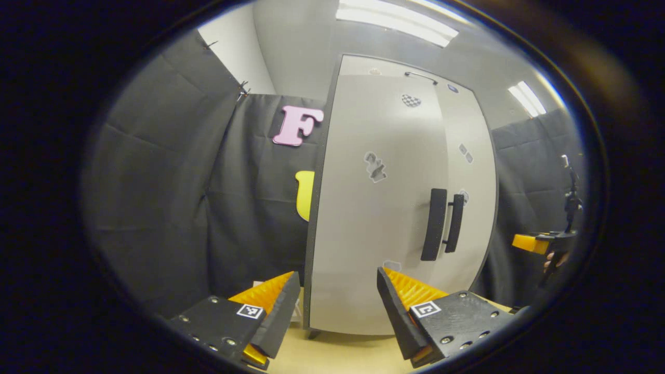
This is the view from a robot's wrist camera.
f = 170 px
1. Check: the tall pale shoe cabinet at (x=385, y=130) nearer than 700 mm to camera? Yes or no?
Yes.
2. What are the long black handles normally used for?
They are used for pulling the cabinet doors open and closed.
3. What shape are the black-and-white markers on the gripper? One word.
Square
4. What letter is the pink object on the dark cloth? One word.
F
